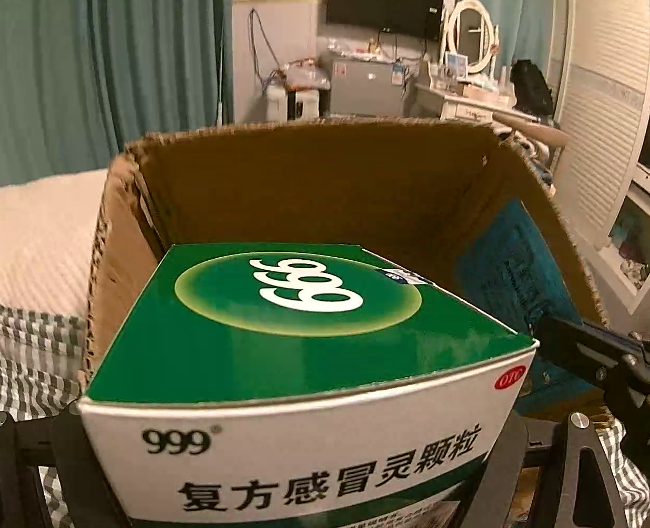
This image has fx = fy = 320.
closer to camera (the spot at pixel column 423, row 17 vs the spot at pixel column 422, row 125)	spot at pixel column 422, row 125
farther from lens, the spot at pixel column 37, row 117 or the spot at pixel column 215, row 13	spot at pixel column 215, row 13
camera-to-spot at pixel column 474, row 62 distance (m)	1.60
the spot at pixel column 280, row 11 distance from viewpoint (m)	1.39
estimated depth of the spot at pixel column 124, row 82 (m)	1.46
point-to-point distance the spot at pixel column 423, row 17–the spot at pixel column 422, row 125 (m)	1.92
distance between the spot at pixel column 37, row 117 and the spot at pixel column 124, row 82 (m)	0.70
